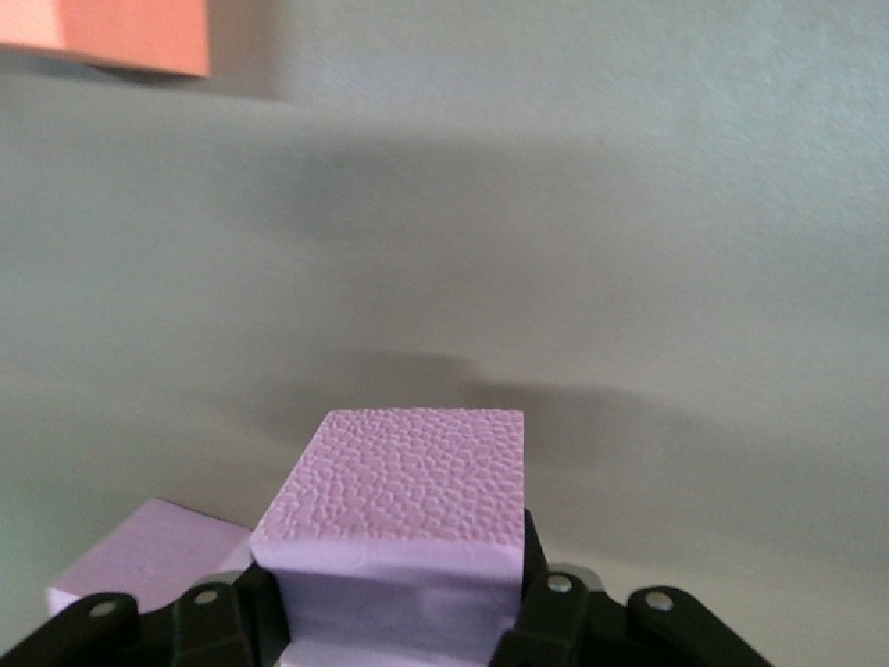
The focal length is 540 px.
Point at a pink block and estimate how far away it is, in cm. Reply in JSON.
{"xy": [391, 535], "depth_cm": 11.4}
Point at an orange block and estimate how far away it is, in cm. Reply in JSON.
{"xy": [159, 35], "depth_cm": 17.7}
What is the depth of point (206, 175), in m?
0.216
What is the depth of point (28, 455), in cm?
29.7
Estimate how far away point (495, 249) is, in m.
0.198
